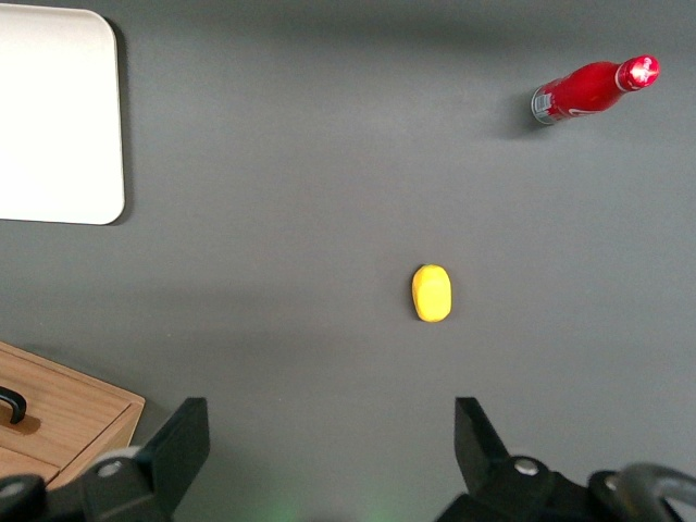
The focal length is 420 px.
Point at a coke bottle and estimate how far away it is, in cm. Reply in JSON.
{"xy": [593, 89], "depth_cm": 42.3}
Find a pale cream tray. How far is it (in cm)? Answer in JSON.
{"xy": [56, 113], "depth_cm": 53.8}
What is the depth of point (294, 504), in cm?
66.4
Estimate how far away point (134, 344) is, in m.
0.61
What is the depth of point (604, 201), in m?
0.57
